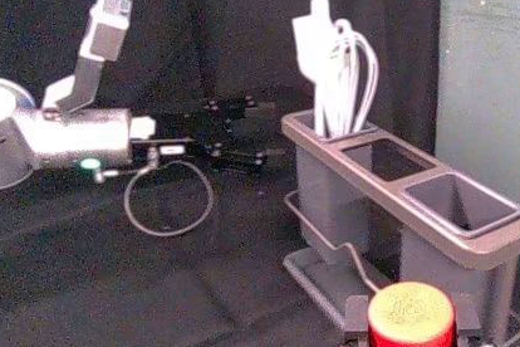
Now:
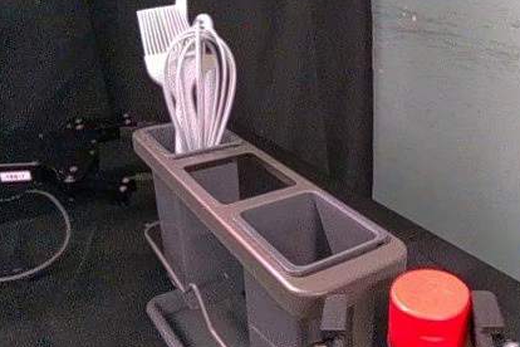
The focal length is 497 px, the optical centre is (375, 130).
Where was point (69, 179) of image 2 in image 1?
[216, 153]
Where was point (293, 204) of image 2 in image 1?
[438, 182]
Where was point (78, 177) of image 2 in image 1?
[223, 152]
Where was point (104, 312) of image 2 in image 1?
[247, 264]
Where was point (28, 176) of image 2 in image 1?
[181, 150]
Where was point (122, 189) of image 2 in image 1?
[258, 162]
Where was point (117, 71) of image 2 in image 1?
[209, 51]
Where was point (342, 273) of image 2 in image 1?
[499, 236]
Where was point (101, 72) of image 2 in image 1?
[196, 52]
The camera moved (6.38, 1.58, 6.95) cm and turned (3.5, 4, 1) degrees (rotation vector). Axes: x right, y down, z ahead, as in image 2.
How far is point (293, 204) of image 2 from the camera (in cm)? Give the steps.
Match in image 1: (438, 182)
Lens distortion: small
Corrected for the turn = (438, 182) rotated by (-3.5, -4, -1) degrees = (405, 212)
Parallax in x = 405 - 293 = 112 px
Pixels from centre = 405 - 375 = 30 px
Depth = (focal length · move right - pixels from centre · move ahead) / parallax = (497 · 6.38 - 30 · 6.95) / 112 = (3170.86 - 208.5) / 112 = 2962.36 / 112 = 26.4 cm
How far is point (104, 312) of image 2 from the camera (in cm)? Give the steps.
Match in image 1: (247, 264)
Lens distortion: small
Corrected for the turn = (247, 264) rotated by (-3.5, -4, -1) degrees = (209, 303)
Parallax in x = 209 - 104 = 105 px
Pixels from centre = 209 - 375 = -166 px
Depth = (focal length · move right - pixels from centre · move ahead) / parallax = (497 · 6.38 - (-166) · 6.95) / 105 = (3170.86 - (-1153.7)) / 105 = 4324.56 / 105 = 41.2 cm
